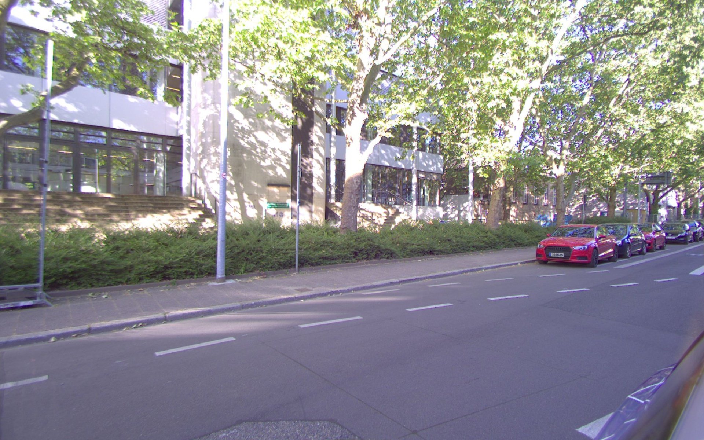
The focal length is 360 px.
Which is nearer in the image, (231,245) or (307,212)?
(231,245)

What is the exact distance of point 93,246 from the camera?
7.21 metres

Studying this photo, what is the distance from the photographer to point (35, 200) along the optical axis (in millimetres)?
12348

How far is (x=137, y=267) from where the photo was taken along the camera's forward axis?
7217mm

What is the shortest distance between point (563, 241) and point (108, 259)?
1314cm

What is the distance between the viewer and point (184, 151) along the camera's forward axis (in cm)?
1617

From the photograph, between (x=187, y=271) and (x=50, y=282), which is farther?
(x=187, y=271)

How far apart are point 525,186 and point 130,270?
160ft

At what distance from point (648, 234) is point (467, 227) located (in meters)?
9.93

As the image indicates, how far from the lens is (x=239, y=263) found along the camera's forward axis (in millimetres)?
8799

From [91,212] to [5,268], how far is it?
731cm

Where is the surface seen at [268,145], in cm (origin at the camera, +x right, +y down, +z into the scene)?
(-385, -328, 1770)

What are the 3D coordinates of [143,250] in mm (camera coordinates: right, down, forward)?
(-4376, 707, 7805)

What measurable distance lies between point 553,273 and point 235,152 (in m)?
13.4

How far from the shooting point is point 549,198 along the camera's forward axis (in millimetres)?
57079

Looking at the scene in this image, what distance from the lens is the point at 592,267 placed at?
1174 centimetres

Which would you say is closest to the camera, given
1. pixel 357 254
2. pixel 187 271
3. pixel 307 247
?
pixel 187 271

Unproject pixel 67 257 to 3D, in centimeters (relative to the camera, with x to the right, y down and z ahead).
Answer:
(-519, 74, 674)

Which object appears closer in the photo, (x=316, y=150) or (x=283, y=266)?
(x=283, y=266)

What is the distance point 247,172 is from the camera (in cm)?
1703

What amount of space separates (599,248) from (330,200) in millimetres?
13208

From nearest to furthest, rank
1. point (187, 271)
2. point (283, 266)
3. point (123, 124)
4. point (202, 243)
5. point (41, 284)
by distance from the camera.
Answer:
point (41, 284) → point (187, 271) → point (202, 243) → point (283, 266) → point (123, 124)

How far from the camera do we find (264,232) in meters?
10.2
